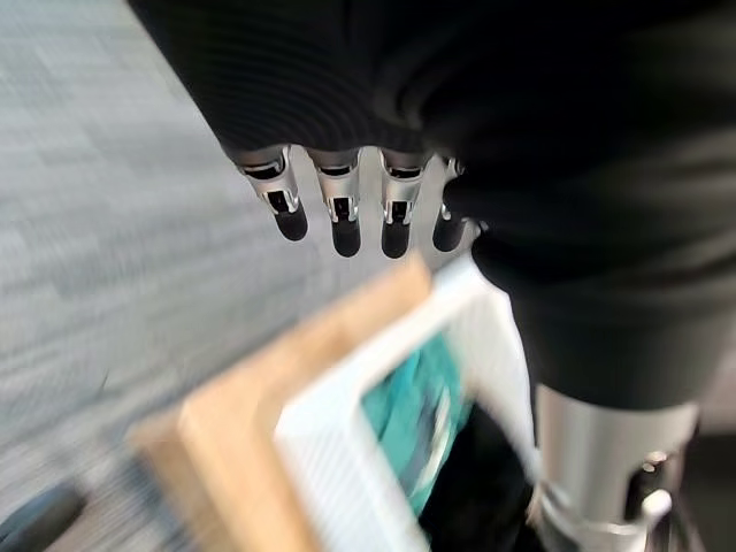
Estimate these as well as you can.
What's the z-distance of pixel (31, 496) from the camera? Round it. 47 centimeters
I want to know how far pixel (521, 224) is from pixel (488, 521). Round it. 43 centimeters
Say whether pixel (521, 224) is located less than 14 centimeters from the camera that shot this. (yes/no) yes
